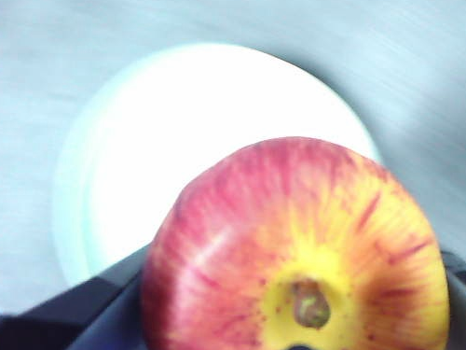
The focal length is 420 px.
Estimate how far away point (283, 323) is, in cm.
9.5
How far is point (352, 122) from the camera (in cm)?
26.9
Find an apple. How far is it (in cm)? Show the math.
Location: (295, 244)
Opposite edges: (146, 259), (441, 259)
Span in the image = 441 - 146 = 295 px
True span ~ 7.2 cm
Depth = focal length * true span / span in the image = 420 * 7.2 / 295 = 10.3 cm
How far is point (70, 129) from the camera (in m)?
0.30
